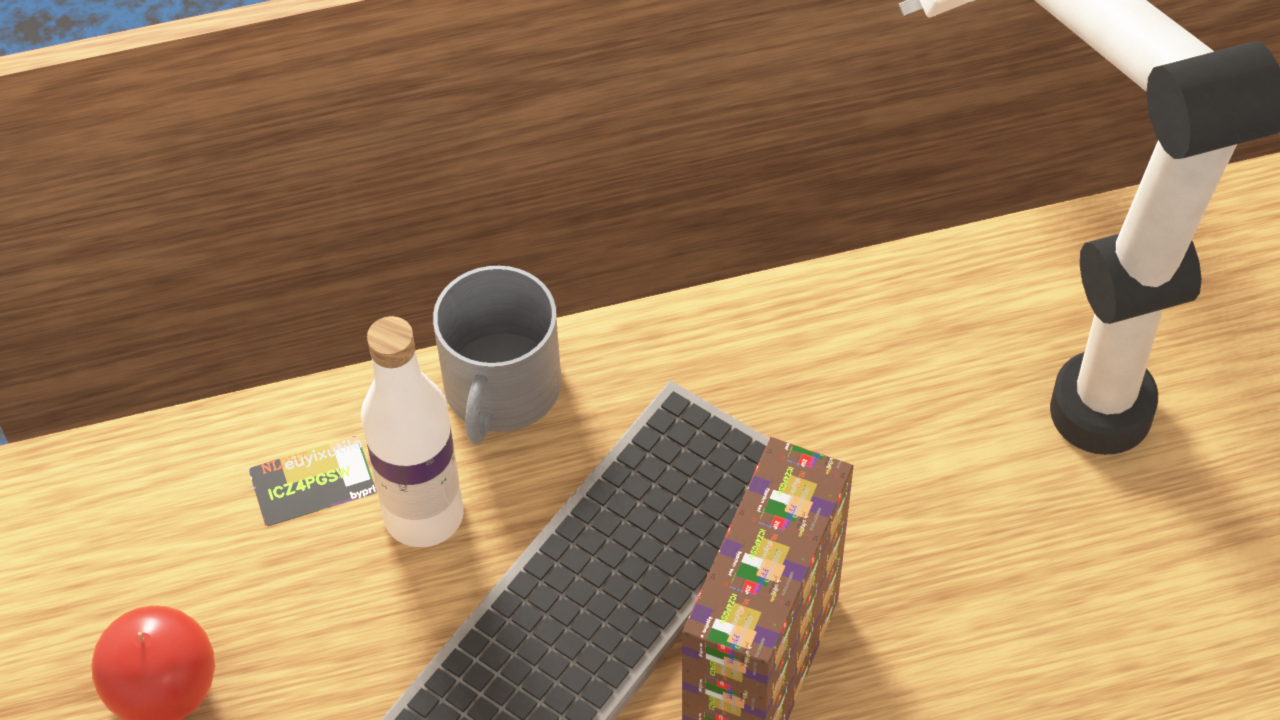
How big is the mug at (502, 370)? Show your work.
Real span: about 12.5 cm
Opposite edges: (486, 267), (512, 430)
Span in pixels = sqrt((512 - 486)^2 + (430 - 267)^2) = 165 px
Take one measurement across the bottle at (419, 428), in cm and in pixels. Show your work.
Real span: about 5.8 cm
Opposite edges: (365, 438), (449, 424)
Span in pixels = sqrt((449 - 365)^2 + (438 - 424)^2) = 85 px
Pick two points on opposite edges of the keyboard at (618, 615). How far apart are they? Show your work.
Real span: about 13.2 cm
Opposite edges: (532, 542), (665, 655)
Span in pixels = sqrt((665 - 532)^2 + (655 - 542)^2) = 175 px
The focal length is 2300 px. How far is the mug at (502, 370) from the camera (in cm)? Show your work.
Distance from the camera = focal length * real span / span in pixels = 2300 * 12.5 / 165 = 174.2 cm
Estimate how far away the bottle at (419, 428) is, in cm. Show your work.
Distance from the camera = focal length * real span / span in pixels = 2300 * 5.8 / 85 = 156.9 cm
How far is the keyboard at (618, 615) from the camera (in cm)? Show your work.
Distance from the camera = focal length * real span / span in pixels = 2300 * 13.2 / 175 = 173.5 cm
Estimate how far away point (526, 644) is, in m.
1.624
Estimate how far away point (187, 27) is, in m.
1.801
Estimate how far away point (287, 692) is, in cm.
162.5
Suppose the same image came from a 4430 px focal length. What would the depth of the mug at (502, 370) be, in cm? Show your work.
Distance from the camera = focal length * real span / span in pixels = 4430 * 12.5 / 165 = 335.6 cm
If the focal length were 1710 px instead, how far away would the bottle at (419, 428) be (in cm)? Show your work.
Distance from the camera = focal length * real span / span in pixels = 1710 * 5.8 / 85 = 116.7 cm
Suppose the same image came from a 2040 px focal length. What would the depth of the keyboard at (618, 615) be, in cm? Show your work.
Distance from the camera = focal length * real span / span in pixels = 2040 * 13.2 / 175 = 153.9 cm
